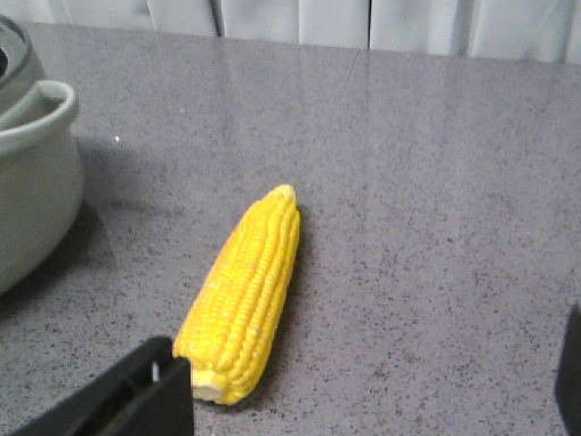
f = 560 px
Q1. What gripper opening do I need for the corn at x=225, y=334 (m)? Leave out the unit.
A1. 0.048

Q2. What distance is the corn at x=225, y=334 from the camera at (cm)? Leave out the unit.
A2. 29.9

